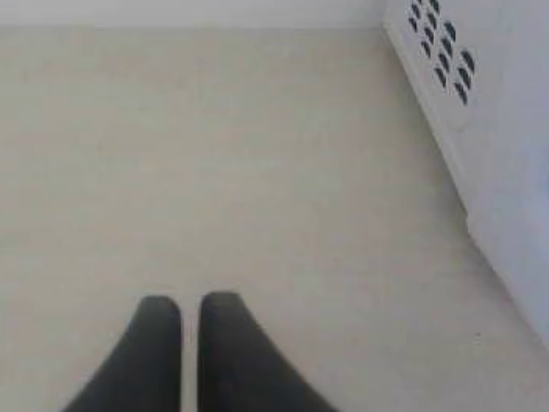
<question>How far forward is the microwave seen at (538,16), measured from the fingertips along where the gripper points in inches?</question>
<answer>9.8</answer>
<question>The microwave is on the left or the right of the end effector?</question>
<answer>right</answer>
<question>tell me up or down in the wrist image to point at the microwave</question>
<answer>up</answer>
